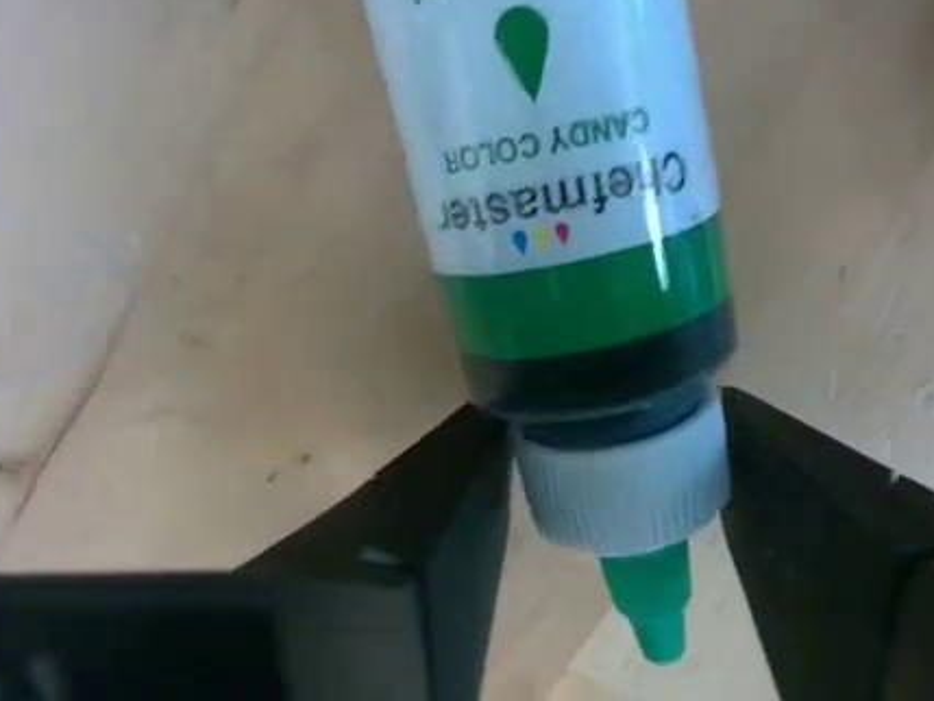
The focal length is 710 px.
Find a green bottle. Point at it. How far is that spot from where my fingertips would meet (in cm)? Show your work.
Where the fingertips would meet: pixel (623, 427), depth ≈ 10.9 cm
Green bottle: pixel (543, 160), depth ≈ 6.9 cm
Ahead = object depth − fingertip depth = 6.9 − 10.9 = -4.0 cm
Right of the fingertips ≈ -1.2 cm
Down from the fingertips ≈ -3.3 cm
Straight-line distance = √(ahead² + right² + down²) = √((-4.0)² + (-1.2)² + (-3.3)²) = 5.3 cm
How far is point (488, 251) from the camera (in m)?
0.073
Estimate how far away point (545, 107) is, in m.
0.068
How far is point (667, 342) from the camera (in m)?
0.075
